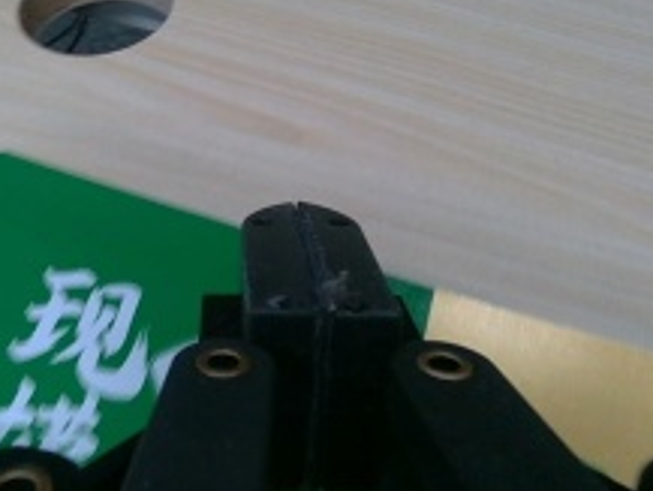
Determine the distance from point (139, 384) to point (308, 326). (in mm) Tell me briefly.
Point (139, 384) and point (308, 326) are 65 mm apart.

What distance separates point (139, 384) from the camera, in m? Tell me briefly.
From where the picture was taken, point (139, 384) is about 0.128 m away.

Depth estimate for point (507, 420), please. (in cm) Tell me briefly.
The estimated depth of point (507, 420) from the camera is 6.4 cm.

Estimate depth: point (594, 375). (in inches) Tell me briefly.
Looking through the camera, point (594, 375) is about 5.8 in away.

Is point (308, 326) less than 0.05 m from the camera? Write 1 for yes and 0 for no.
0

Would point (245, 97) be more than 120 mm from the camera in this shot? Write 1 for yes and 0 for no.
1

